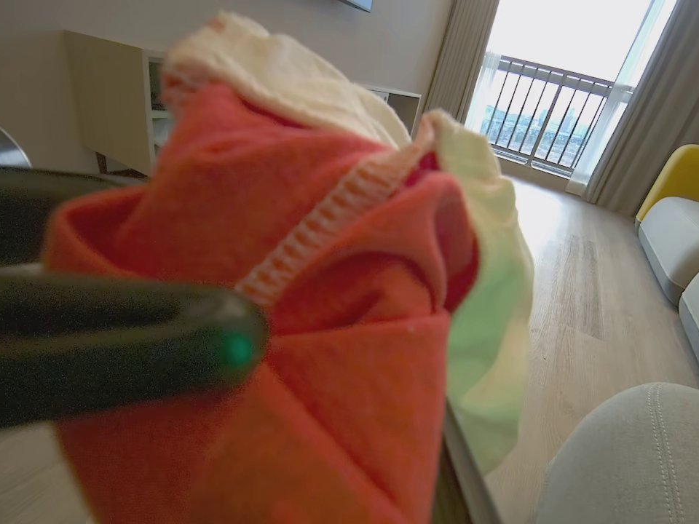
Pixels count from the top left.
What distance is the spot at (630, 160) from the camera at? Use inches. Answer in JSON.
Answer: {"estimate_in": 111.9}
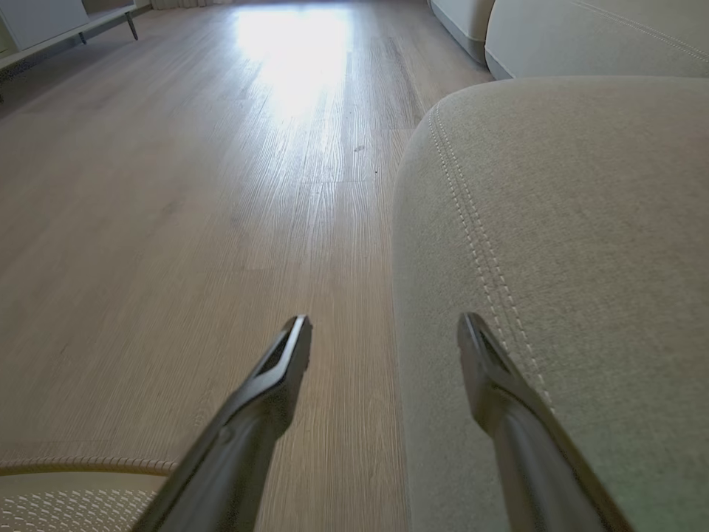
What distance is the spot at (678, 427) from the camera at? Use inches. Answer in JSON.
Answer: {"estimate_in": 4.3}
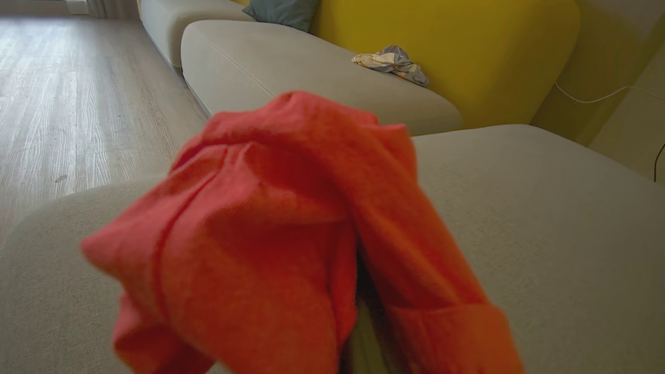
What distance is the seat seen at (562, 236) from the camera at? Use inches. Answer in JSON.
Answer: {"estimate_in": 14.3}
